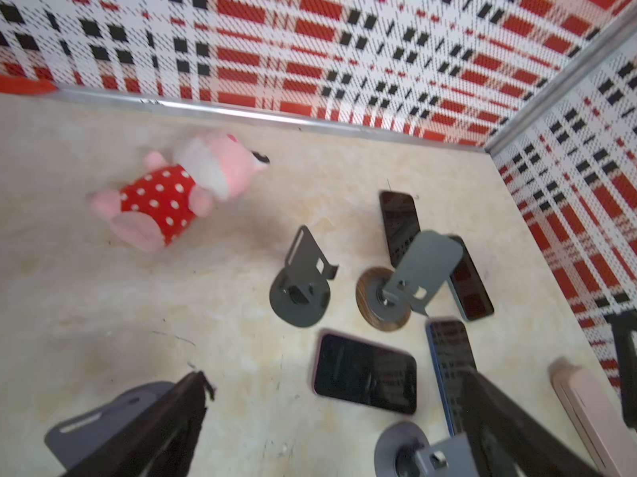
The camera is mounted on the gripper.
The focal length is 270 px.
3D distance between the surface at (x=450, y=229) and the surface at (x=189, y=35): 546 millimetres.
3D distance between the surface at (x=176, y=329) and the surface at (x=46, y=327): 118 millimetres.
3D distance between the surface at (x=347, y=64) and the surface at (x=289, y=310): 427 millimetres.
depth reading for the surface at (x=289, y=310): 364 millimetres.
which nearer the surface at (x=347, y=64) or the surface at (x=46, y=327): The surface at (x=46, y=327).
